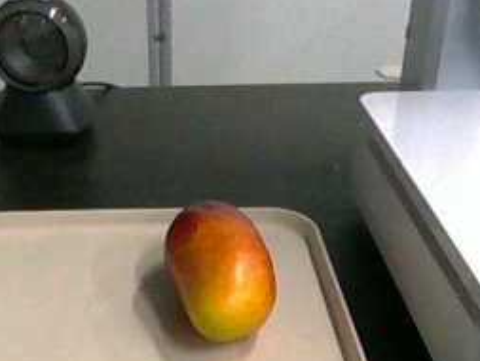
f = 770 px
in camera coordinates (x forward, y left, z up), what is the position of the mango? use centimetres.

(44.0, -3.0, -0.3)

